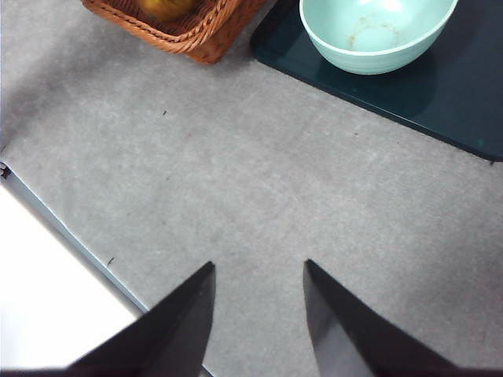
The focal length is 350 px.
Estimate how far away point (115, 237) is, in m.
0.336
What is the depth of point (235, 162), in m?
0.328
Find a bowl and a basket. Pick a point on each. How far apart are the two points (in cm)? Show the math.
Bowl: pixel (367, 37), depth ≈ 33.1 cm
Basket: pixel (205, 33), depth ≈ 31.5 cm
Offset across the image ≈ 14.8 cm
Depth offset = 33.1 − 31.5 = 1.6 cm
Distance = √(offset across the image² + depth offset²) = √(14.8² + 1.6²) = 14.9 cm
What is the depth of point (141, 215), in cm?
33.6
